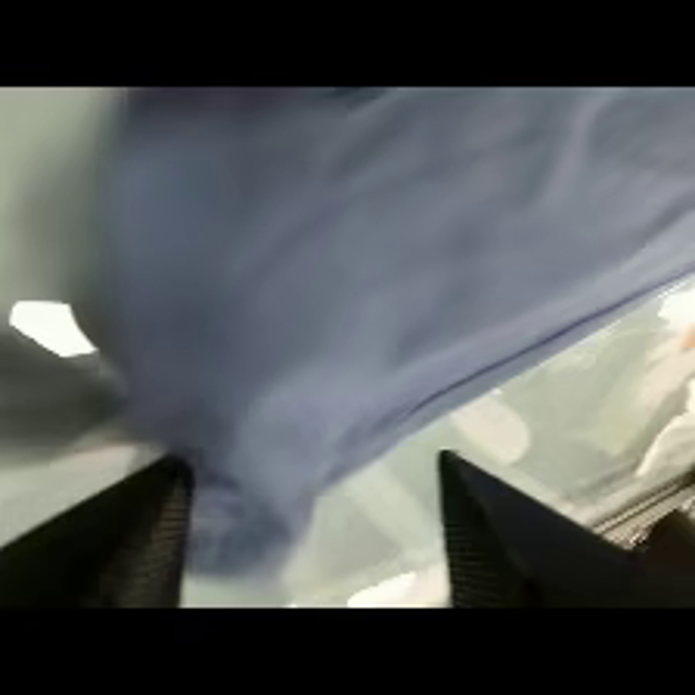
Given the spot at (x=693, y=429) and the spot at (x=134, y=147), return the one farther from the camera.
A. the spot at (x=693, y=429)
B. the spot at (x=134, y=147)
A.
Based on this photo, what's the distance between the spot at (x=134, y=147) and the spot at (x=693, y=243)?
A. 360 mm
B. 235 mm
B.
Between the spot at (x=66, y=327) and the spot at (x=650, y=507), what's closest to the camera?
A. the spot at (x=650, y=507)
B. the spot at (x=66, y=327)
B.
